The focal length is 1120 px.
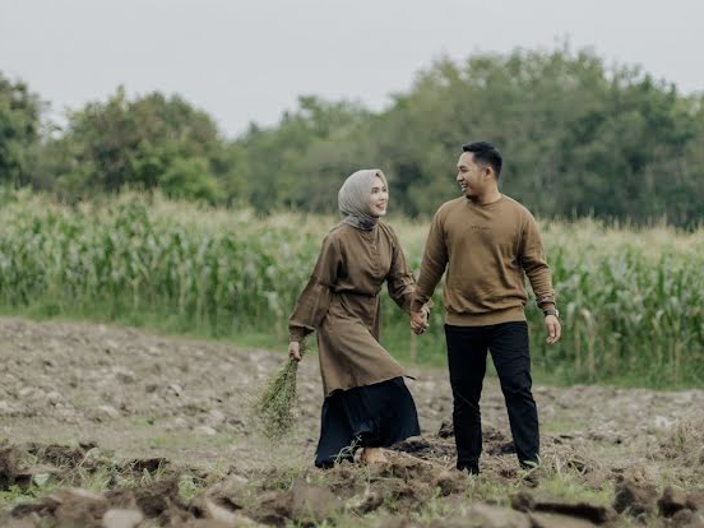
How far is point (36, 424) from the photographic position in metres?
8.71

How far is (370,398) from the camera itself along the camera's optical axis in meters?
6.70

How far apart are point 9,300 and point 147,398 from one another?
7236 mm

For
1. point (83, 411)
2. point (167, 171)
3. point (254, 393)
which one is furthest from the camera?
point (167, 171)

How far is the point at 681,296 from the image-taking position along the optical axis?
13688 mm

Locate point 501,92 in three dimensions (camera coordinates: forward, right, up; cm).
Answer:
(5021, 664, 762)

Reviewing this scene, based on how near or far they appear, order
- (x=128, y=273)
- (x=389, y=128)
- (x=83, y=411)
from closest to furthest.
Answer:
1. (x=83, y=411)
2. (x=128, y=273)
3. (x=389, y=128)

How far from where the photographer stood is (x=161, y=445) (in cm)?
821

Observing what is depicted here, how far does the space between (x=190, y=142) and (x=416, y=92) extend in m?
17.8

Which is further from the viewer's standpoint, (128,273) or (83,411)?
(128,273)

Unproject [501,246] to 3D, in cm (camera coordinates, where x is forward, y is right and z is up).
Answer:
(627, 83, 10)

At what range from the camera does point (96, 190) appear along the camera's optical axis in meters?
36.9

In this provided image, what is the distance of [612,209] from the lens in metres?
41.0

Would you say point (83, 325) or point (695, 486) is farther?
point (83, 325)

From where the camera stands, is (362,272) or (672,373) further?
(672,373)

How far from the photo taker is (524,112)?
4726 centimetres

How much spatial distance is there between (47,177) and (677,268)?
37.7m

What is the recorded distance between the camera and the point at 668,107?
44.2 m

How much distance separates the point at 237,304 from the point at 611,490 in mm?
10921

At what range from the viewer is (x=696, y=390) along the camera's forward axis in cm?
1274

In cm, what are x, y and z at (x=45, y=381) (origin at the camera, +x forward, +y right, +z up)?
(1025, -285, -110)

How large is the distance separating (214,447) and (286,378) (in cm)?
143

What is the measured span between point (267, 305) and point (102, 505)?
11376 millimetres
